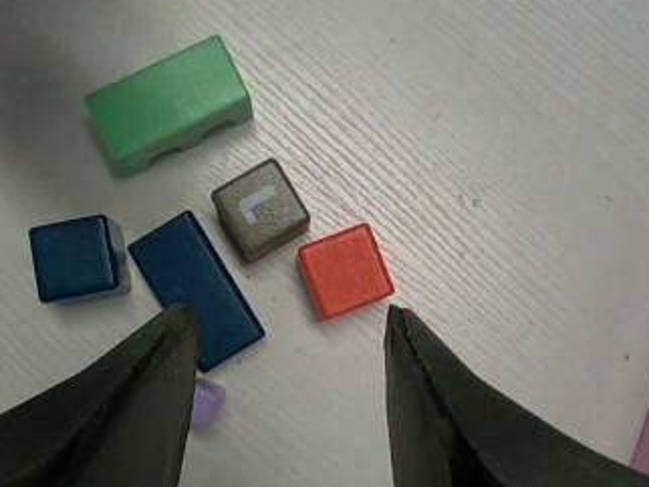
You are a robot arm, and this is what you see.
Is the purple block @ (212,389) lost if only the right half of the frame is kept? Yes
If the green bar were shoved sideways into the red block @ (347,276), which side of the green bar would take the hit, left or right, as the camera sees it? Right
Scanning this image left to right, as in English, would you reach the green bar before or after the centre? Before
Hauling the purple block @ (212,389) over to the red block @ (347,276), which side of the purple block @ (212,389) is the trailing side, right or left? Left
